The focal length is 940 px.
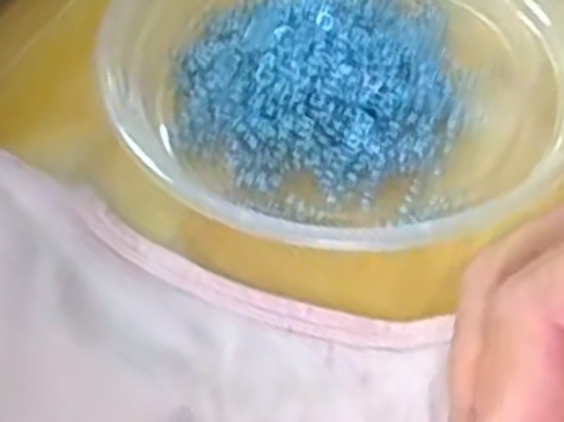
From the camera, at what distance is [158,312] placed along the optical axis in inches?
13.65

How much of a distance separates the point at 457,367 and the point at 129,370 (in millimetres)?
171

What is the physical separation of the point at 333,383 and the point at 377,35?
0.149m

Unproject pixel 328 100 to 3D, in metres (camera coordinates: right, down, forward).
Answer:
(0.018, -0.044, 0.372)

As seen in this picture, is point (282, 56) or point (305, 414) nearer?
point (305, 414)

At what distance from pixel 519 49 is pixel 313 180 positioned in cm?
11.3

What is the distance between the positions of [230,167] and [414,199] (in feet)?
0.245

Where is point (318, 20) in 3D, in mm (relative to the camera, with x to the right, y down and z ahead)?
(15, -79, 387)

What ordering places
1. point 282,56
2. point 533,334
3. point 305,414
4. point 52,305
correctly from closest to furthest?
point 533,334
point 305,414
point 52,305
point 282,56

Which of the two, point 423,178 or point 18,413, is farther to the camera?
point 423,178

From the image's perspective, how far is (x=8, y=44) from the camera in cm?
46.5

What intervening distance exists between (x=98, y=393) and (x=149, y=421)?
2.1 centimetres

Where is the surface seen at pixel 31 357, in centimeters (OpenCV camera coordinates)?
(-8.6, 5.1, 34.0)

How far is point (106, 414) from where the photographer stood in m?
0.327

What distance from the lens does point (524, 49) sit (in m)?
0.400

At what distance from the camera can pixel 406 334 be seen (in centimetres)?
32.9

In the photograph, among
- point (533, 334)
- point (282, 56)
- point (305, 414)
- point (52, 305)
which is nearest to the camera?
point (533, 334)

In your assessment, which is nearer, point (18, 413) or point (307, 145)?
point (18, 413)

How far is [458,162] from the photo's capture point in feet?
1.212

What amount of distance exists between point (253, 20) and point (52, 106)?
10.1 cm

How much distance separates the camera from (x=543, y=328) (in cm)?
16.8

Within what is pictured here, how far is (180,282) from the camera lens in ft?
1.155

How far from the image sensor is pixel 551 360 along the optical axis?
0.168 m
